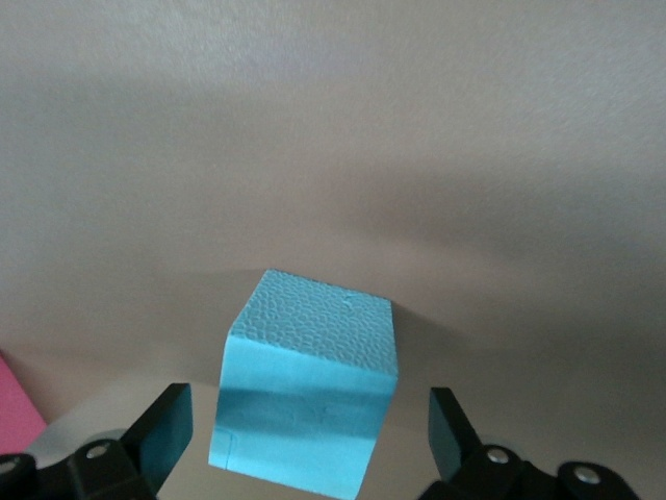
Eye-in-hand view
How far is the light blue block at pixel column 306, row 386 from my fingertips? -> About 34mm straight-line.
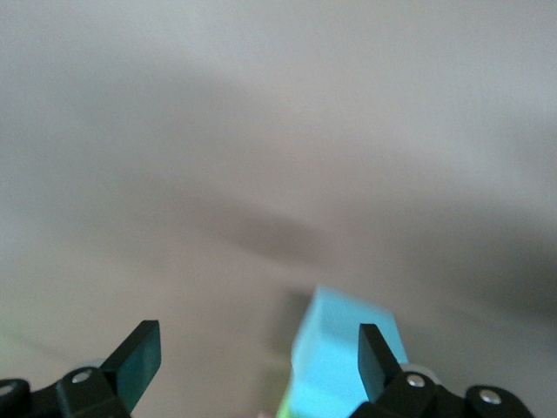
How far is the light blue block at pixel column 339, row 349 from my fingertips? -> About 53mm straight-line.
